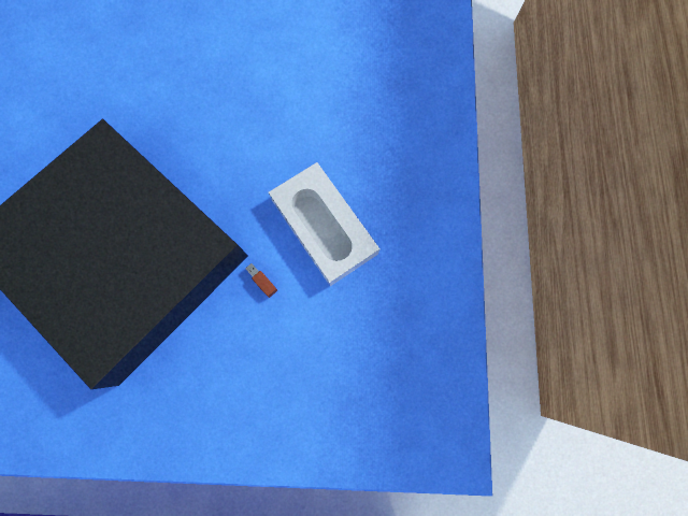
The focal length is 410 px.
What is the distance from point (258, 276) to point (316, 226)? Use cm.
8
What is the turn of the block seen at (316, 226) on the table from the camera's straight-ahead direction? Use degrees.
35
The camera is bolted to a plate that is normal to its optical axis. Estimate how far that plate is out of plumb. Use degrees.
77
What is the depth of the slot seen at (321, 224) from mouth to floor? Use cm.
2
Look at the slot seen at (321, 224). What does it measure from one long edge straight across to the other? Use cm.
3
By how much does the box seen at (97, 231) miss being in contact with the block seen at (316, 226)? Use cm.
5
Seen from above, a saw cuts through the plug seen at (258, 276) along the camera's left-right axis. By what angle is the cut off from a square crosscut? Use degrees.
43
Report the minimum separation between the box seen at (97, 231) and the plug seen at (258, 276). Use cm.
1
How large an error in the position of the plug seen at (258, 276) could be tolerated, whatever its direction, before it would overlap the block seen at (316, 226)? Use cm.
4
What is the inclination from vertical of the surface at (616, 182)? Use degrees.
0
